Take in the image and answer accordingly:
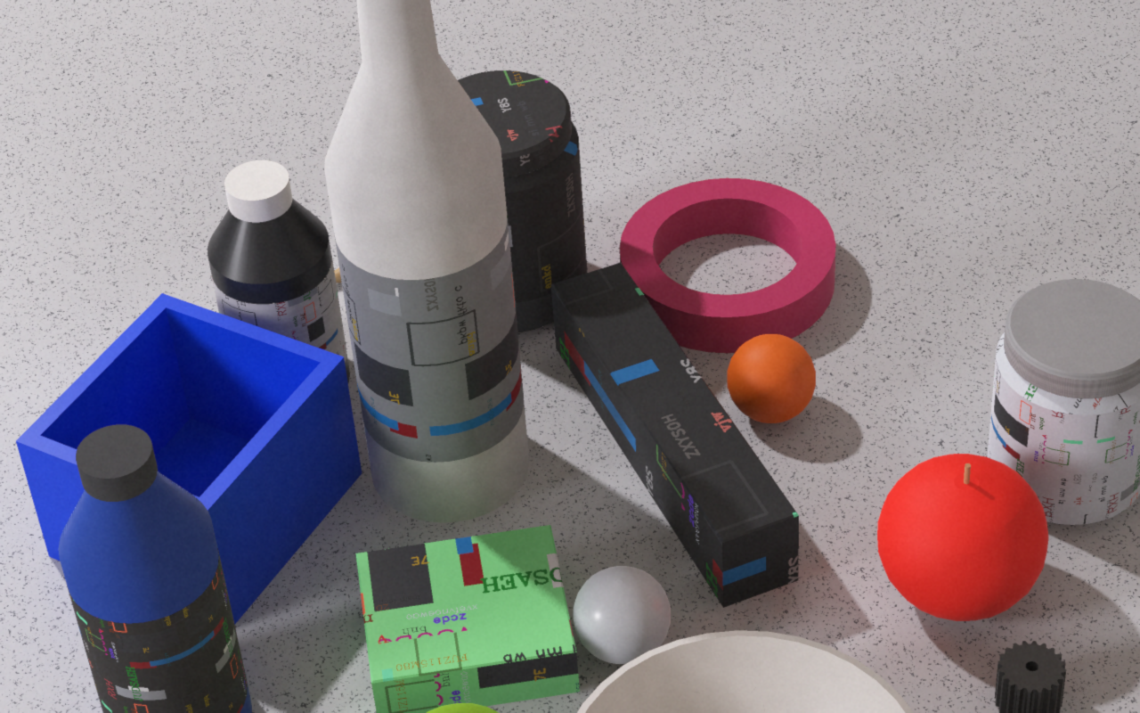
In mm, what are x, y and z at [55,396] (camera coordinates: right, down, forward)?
(-257, 20, 1235)

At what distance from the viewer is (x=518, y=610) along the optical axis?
107.6 cm

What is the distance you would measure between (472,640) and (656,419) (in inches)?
5.64

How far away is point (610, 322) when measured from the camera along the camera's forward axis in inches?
46.73

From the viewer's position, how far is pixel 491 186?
1.047 meters

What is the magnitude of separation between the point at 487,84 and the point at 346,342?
15.1 cm

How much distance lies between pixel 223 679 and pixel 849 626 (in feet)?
0.907

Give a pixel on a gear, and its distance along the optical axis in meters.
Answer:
(1030, 679), 1.038 meters

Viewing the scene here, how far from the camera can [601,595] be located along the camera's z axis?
1062 millimetres

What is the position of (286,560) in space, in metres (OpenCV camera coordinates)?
(-0.131, 0.094, 1.141)

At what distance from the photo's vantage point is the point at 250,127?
139.0 cm

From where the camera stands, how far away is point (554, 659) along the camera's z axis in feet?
3.472

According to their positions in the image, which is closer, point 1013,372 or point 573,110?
point 1013,372

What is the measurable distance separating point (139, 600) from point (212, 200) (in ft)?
1.337

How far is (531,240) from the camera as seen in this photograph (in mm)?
1205

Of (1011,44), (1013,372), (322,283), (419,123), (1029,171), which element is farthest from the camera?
(1011,44)

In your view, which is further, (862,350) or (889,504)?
(862,350)

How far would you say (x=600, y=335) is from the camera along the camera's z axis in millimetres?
1180
